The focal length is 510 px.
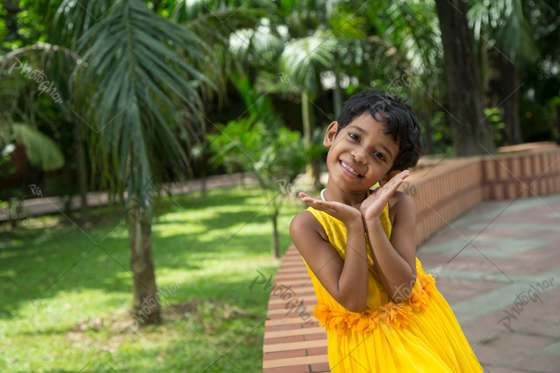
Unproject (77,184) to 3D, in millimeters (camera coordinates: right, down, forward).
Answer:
(-4490, -45, 11203)

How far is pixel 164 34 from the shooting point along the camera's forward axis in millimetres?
3070

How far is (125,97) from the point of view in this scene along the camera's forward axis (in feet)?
9.32

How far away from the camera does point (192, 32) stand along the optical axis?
11.7ft

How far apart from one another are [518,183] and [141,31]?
243 inches

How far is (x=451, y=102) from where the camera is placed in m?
7.42

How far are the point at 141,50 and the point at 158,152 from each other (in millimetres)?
636

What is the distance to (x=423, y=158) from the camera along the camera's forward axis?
8.14m

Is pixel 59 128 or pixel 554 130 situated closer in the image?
pixel 59 128

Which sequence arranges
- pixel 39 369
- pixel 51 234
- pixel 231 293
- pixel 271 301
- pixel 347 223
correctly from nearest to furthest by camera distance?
1. pixel 347 223
2. pixel 271 301
3. pixel 39 369
4. pixel 231 293
5. pixel 51 234

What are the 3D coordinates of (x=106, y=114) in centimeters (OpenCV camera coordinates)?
(-98, -41, 285)

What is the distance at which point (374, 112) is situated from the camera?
142cm

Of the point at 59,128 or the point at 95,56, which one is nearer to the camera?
the point at 95,56

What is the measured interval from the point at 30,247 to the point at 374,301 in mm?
7275

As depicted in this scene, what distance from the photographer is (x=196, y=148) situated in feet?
41.4

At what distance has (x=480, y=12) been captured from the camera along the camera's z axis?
966 cm

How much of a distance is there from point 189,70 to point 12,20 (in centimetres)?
697

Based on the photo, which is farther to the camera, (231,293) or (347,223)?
(231,293)

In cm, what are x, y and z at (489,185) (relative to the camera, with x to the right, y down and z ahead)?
(305, -1, 735)

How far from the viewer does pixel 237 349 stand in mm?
3383

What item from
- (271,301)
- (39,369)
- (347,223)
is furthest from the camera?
(39,369)

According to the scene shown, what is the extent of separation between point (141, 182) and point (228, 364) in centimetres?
125

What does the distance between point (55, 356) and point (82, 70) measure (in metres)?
1.90
